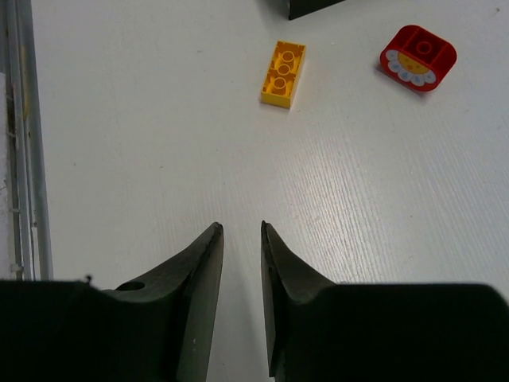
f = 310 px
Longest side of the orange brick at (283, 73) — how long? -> It measures roughly 2.7 in.
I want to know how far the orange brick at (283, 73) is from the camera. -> It's roughly 13.1 in from the lens.
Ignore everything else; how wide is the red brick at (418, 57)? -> About 2.5 in, judging by the image.
